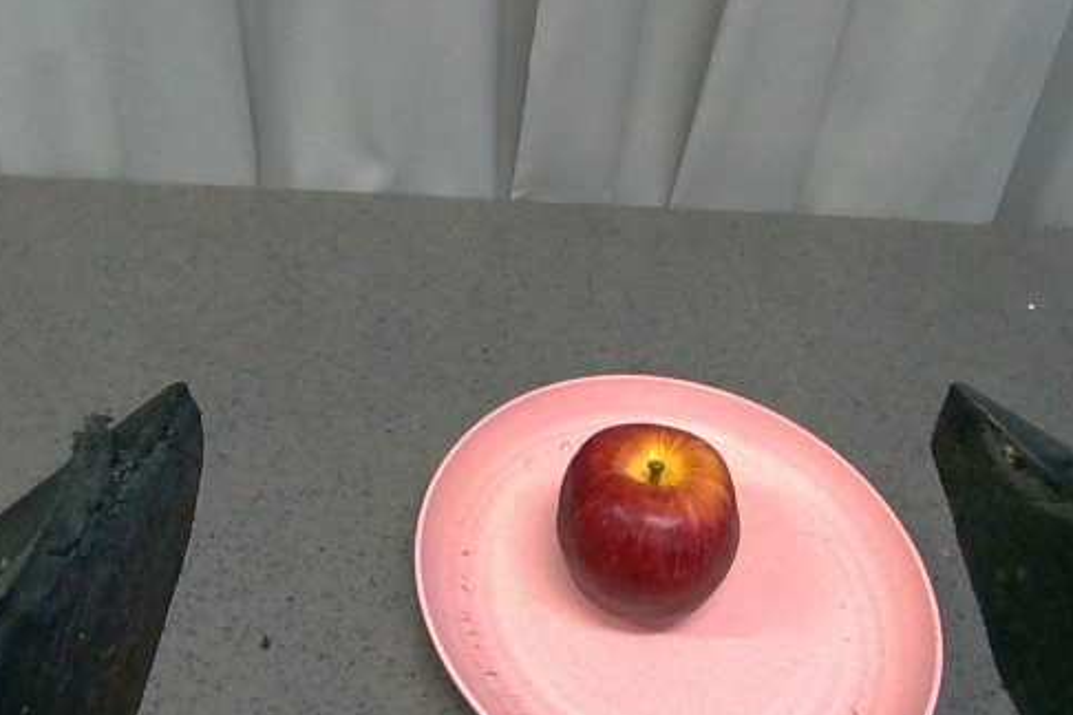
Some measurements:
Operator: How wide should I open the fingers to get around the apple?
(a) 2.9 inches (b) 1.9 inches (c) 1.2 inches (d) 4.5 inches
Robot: a
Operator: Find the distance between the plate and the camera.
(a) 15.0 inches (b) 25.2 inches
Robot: a
